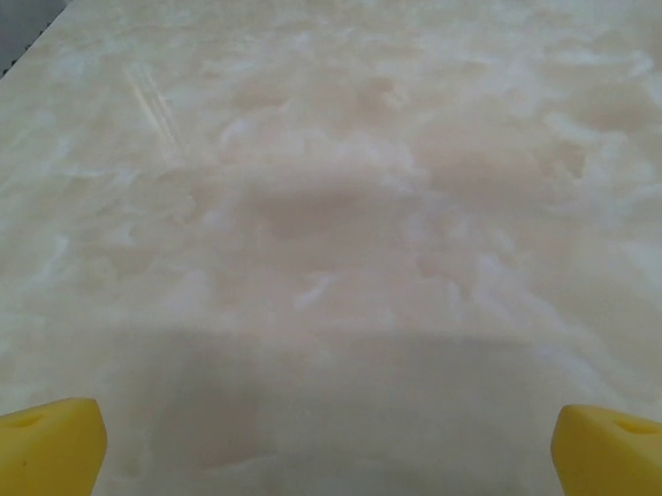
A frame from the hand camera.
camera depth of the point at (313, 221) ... 187 mm
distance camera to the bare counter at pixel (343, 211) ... 189 mm
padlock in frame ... NO
